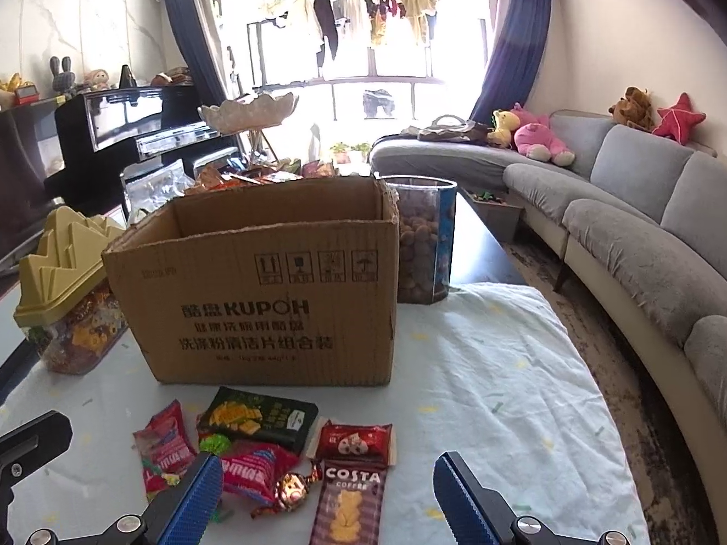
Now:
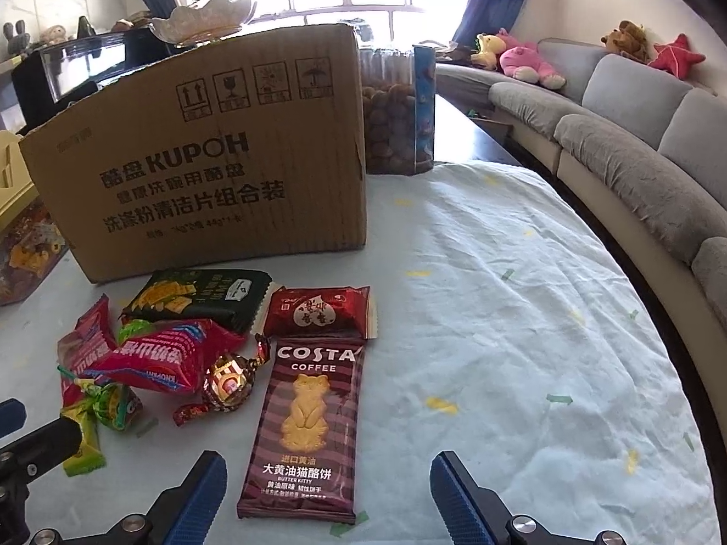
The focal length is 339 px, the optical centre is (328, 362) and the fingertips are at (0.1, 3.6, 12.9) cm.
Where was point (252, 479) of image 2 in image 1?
out of view
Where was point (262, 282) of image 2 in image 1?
[312, 413]
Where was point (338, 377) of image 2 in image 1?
[368, 493]
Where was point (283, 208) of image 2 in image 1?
[330, 355]
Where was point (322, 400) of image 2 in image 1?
[357, 509]
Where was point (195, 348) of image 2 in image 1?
[270, 469]
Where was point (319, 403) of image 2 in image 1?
[355, 510]
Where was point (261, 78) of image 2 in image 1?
[323, 262]
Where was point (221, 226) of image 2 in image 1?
[279, 362]
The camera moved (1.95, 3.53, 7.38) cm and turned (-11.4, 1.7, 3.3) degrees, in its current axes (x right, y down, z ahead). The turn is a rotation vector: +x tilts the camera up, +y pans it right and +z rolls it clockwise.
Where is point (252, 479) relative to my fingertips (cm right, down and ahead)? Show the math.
In image 1: out of view, so can't triangulate
Depth ≈ 12.6 cm
Right of the camera ≈ -3.0 cm
Down from the camera ≈ 4.6 cm
From the fingertips = (right, down, depth) - fingertips = (-3.0, 4.6, 12.6) - (0.1, 3.6, 12.9) = (-3.1, 1.0, -0.3) cm
Between the fingers? maybe
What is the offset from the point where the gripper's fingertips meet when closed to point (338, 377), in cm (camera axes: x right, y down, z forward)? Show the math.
In image 1: (368, 493)
Lens distortion: too large to triangulate
Depth ≈ 15.1 cm
Right of the camera = (x - centre x) * depth / focal length = (338 - 328) * 15.1 / 339 = 0.4 cm
Down from the camera = (y - centre y) * depth / focal length = (377 - 362) * 15.1 / 339 = 0.7 cm
From the fingertips = (right, down, depth) - fingertips = (0.4, 0.7, 15.1) - (0.1, 3.6, 12.9) = (0.3, -2.9, 2.2) cm
Between the fingers? no
